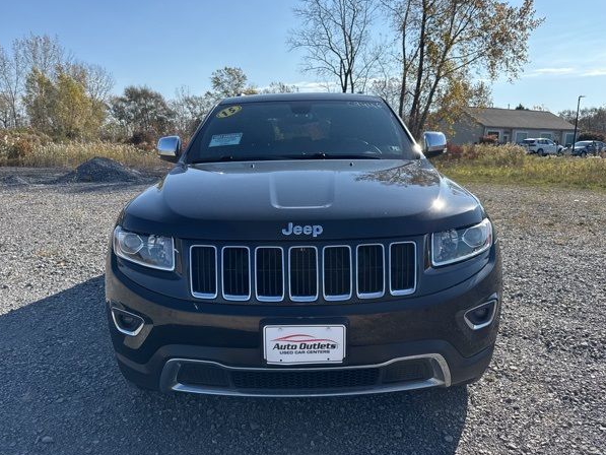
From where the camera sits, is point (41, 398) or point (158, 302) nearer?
point (158, 302)

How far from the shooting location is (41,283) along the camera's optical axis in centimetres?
431

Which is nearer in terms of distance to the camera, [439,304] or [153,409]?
[439,304]

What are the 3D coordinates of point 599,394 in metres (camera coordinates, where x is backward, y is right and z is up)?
(-2.45, 1.63, -0.92)

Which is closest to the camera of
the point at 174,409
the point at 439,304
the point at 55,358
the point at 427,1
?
the point at 439,304

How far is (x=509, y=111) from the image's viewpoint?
222ft

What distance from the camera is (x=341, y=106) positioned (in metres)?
3.69

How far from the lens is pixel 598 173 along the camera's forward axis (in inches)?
565

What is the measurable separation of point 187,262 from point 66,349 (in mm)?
1671

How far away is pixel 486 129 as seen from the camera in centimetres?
6063

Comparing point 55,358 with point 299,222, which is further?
point 55,358

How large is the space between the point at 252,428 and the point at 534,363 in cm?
178

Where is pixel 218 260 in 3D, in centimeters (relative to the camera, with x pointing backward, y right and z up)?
(-190, -35, -14)

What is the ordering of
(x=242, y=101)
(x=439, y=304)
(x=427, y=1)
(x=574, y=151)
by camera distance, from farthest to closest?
(x=574, y=151)
(x=427, y=1)
(x=242, y=101)
(x=439, y=304)

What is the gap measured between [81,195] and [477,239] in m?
10.2

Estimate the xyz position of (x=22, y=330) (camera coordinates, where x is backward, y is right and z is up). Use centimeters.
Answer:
(-332, -205, -75)

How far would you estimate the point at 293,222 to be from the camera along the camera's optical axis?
1885 millimetres

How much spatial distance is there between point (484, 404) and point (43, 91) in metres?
38.0

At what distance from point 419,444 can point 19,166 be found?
1926 cm

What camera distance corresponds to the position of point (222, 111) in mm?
3756

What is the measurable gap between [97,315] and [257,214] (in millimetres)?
2255

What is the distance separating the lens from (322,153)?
3018 millimetres

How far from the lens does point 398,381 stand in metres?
1.95
